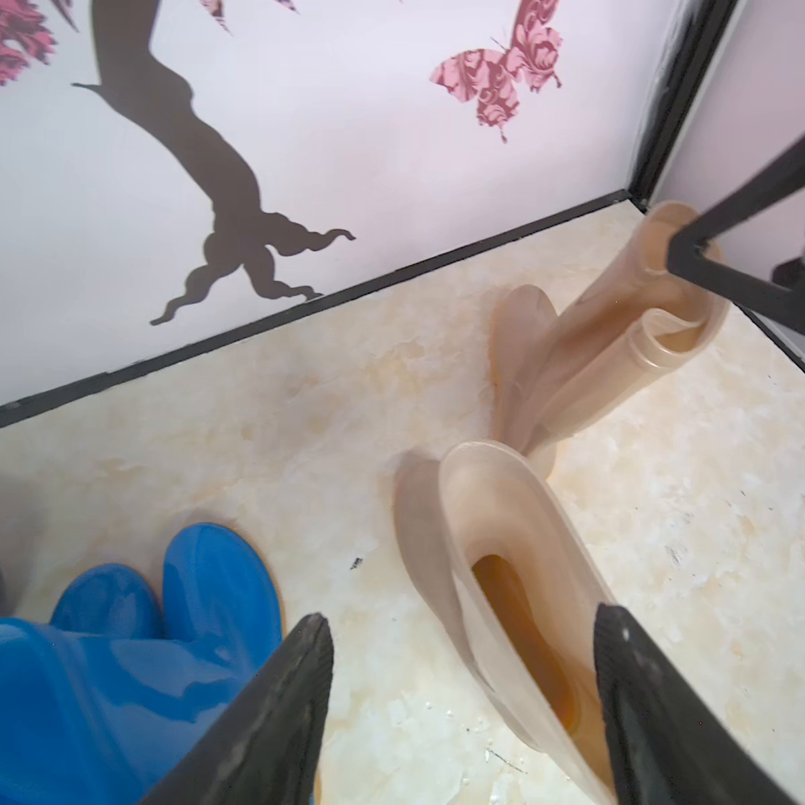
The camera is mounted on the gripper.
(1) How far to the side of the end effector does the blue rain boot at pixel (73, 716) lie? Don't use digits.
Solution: twelve centimetres left
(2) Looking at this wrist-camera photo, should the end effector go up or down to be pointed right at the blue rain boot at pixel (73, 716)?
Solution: down
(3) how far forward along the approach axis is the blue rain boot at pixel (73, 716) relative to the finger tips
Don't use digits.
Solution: two centimetres
